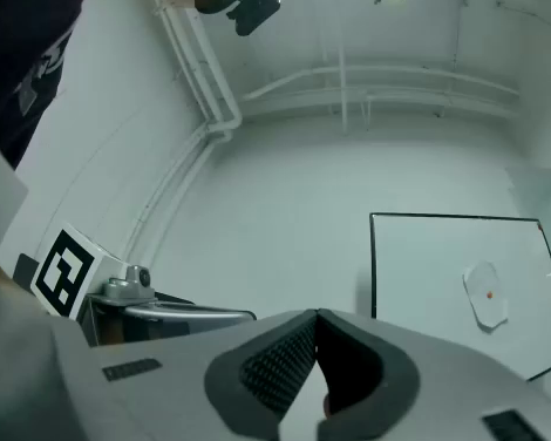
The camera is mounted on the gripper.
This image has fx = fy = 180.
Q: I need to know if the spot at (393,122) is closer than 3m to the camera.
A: yep
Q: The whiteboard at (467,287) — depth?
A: Somewhere near 0.45m.
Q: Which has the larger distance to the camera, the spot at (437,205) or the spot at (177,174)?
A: The spot at (177,174) is further away.
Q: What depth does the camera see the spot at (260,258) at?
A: I'd say 1.28m.
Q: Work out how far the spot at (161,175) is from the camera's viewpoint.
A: Depth: 1.48m.
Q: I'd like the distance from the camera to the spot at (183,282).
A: About 1.41m.
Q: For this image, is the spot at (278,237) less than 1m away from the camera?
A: nope
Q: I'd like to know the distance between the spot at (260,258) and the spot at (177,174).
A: Estimated: 1.17m.
